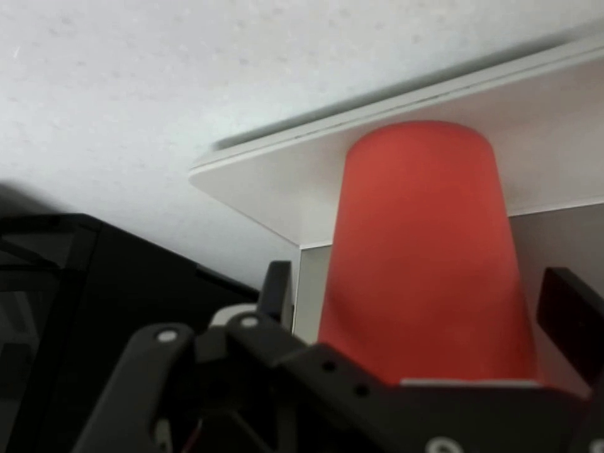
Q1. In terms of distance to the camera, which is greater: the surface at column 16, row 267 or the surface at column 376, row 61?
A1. surface at column 16, row 267

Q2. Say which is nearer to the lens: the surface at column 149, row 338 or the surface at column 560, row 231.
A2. surface at column 149, row 338

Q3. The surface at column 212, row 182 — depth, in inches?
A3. 8.5

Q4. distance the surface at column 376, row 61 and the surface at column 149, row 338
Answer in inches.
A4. 4.7

